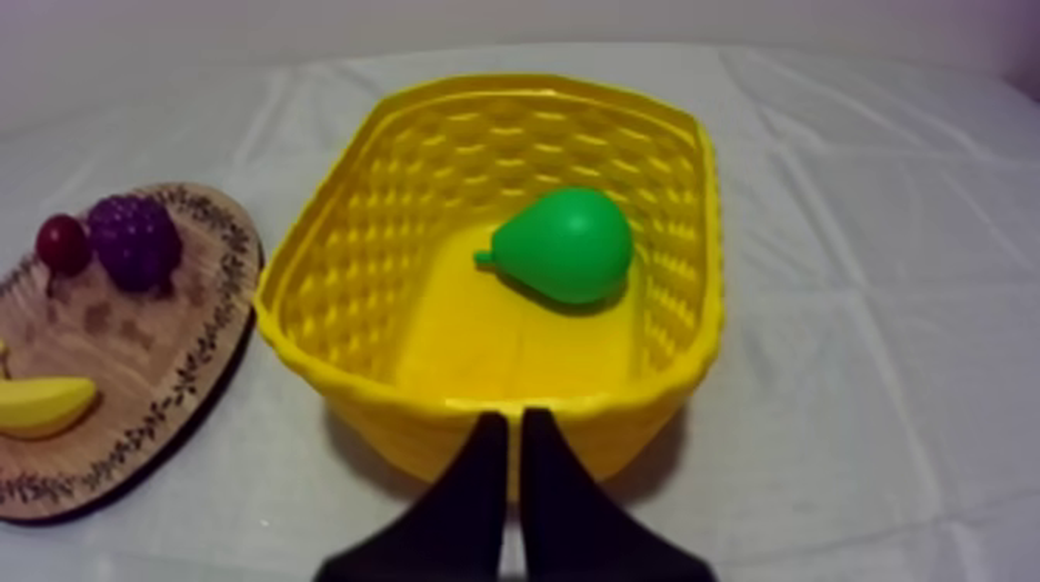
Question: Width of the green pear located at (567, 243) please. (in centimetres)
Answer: 7.1 cm

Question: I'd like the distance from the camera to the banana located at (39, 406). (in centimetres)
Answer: 26.5 cm

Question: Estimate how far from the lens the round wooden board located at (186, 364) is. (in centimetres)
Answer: 31.0 cm

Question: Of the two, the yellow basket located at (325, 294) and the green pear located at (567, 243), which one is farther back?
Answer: The green pear

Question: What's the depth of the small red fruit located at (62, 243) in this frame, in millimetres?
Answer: 359 mm

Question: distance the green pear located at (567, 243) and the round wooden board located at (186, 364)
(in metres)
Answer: 0.233 m

